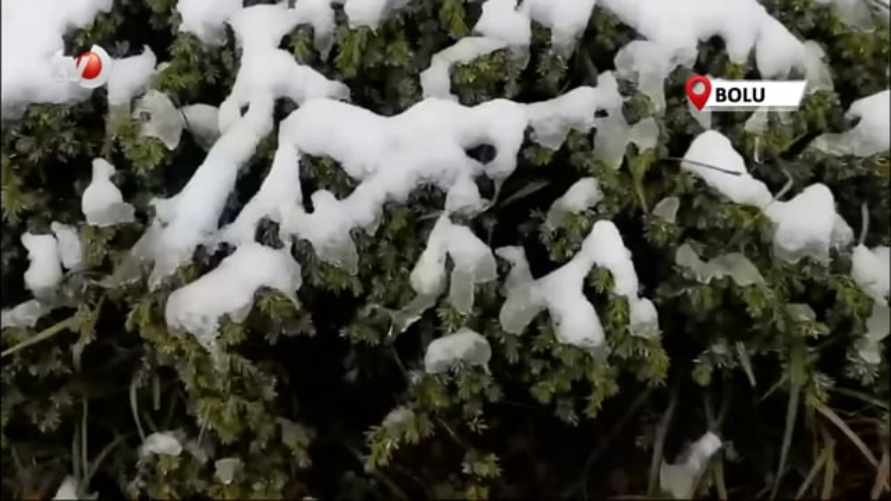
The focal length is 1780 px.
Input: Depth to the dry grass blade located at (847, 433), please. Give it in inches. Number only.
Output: 58.8
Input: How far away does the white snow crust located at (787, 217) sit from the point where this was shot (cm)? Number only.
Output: 145.2
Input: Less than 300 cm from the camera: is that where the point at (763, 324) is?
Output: Yep
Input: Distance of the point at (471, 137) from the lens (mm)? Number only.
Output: 1459
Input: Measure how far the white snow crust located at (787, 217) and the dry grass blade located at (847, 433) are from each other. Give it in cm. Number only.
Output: 19.4
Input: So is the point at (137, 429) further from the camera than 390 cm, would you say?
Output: Nope
